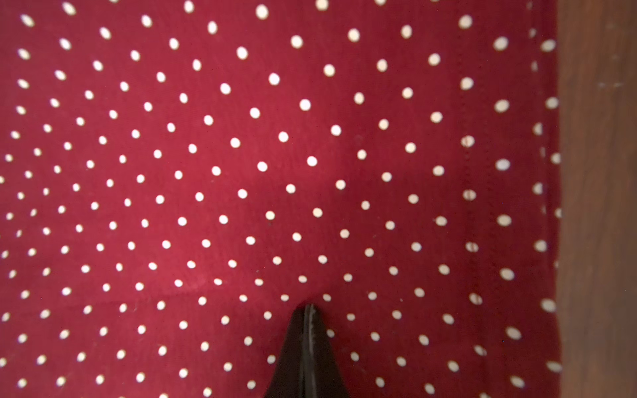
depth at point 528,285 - 77 millimeters
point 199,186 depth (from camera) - 92 millimeters
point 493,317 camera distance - 81 millimeters
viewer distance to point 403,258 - 84 millimeters
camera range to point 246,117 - 87 millimeters
